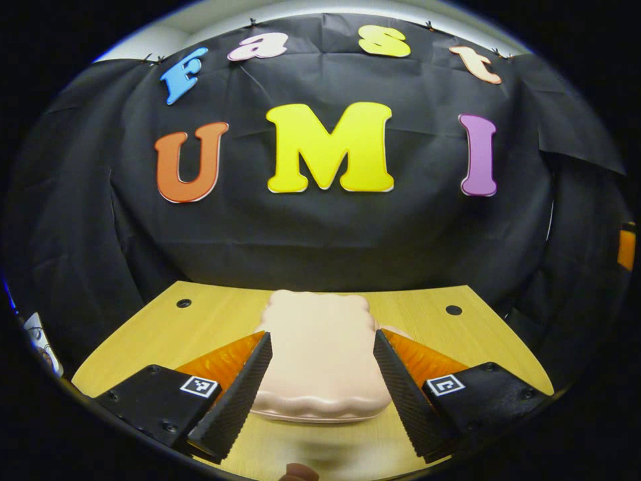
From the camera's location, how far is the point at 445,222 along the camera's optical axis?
20.70 inches

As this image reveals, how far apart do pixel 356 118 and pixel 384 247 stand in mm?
398

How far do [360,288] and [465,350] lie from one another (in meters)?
0.36

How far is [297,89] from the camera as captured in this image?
437 millimetres

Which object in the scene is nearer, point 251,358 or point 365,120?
point 251,358

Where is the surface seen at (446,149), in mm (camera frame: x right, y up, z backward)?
(339, 284, -451)

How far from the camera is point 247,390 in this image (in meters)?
0.08

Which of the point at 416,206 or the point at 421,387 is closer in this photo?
the point at 421,387

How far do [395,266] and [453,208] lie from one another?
0.838 ft

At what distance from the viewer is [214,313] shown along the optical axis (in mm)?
490

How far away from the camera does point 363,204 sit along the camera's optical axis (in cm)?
51.9

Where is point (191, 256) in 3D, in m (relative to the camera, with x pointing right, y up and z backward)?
(-0.425, -0.057, -0.602)

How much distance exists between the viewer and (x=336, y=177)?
1.642ft

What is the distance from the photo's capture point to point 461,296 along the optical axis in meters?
0.52

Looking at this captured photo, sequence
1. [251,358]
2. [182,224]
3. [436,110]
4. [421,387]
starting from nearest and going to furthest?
[421,387] → [251,358] → [436,110] → [182,224]

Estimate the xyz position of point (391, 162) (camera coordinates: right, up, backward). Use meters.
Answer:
(0.177, 0.225, -0.478)

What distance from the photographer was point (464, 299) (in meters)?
0.50

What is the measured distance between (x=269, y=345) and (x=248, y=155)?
529mm

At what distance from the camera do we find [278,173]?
0.51m

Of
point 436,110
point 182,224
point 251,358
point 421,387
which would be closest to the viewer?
point 421,387

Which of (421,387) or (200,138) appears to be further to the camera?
(200,138)

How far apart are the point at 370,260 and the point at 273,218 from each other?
0.29 meters

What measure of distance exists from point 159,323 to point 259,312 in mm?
297
